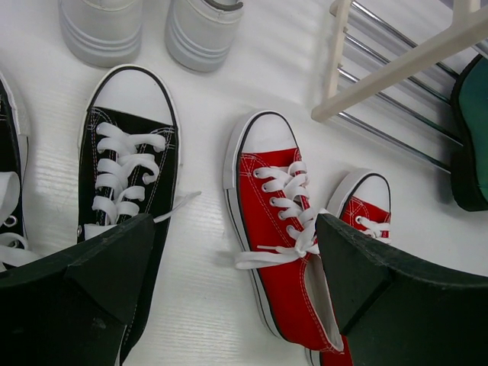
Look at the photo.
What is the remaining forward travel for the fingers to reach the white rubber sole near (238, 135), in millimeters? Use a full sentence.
The axial distance from the jaws to the white rubber sole near (238, 135) is 153 mm.
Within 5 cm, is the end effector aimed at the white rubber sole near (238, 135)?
No
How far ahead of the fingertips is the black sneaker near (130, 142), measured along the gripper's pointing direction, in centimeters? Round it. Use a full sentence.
The remaining forward travel before the fingers are even with the black sneaker near (130, 142) is 10 cm.
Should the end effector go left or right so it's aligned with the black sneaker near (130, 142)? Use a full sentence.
From the hand's current position, the black sneaker near (130, 142) is to the left.
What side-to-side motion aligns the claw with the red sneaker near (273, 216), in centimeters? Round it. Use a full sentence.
I need to move sideways to line up with the red sneaker near (273, 216), and the move is 3 cm right.
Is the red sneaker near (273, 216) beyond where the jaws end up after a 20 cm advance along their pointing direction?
No
